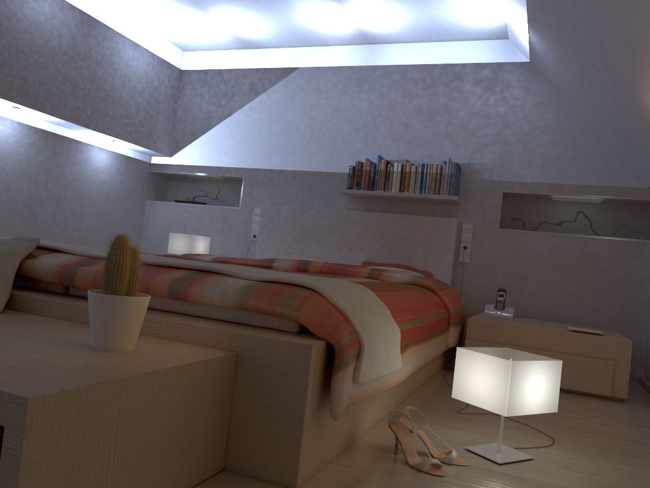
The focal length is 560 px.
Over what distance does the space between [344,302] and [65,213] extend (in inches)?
140

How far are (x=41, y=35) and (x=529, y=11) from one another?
320 centimetres

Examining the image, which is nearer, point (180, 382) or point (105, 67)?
point (180, 382)

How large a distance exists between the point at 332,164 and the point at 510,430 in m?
2.94

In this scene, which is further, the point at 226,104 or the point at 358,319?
the point at 226,104

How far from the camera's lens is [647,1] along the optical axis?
83.2 inches

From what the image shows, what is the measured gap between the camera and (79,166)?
456cm

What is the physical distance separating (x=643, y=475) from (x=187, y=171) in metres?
4.34

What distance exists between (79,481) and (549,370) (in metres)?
1.41

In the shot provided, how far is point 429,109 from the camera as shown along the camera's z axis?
4424mm

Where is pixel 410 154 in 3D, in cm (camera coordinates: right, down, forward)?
(68, -71, 445)

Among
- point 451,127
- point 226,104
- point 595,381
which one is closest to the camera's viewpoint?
point 595,381

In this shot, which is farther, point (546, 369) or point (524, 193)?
point (524, 193)

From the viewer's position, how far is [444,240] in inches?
166

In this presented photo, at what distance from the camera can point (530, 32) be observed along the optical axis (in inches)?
143

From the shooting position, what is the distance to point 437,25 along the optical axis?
4.14 m

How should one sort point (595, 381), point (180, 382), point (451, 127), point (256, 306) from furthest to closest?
point (451, 127)
point (595, 381)
point (256, 306)
point (180, 382)

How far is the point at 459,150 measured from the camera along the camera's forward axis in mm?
4317

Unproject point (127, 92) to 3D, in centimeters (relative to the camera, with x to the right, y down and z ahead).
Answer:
(-164, -126, 467)

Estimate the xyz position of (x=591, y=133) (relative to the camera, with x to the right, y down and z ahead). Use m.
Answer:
(1.89, -0.78, 3.99)

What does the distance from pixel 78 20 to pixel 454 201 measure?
3077 millimetres

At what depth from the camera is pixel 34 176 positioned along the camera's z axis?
4.17 metres

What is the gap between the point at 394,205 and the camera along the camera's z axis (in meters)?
4.47
